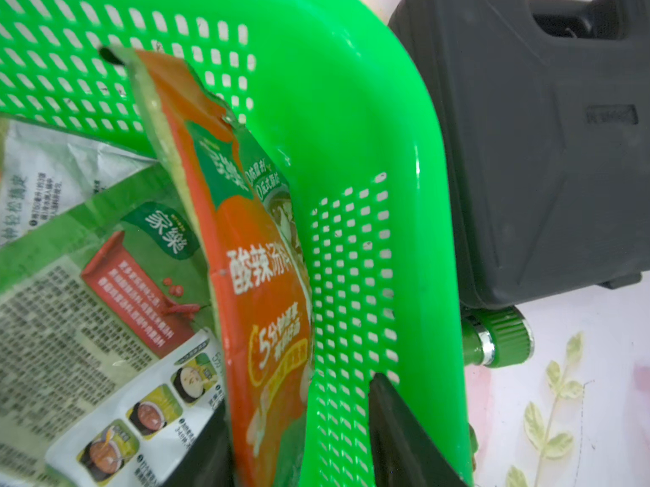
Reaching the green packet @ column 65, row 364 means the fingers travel 3.2 inches left, 0.4 inches up and 0.0 inches forward.
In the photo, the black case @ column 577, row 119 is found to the right of the gripper.
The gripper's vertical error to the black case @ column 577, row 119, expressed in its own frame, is 2.6 inches up.
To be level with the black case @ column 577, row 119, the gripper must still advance 4.6 inches.
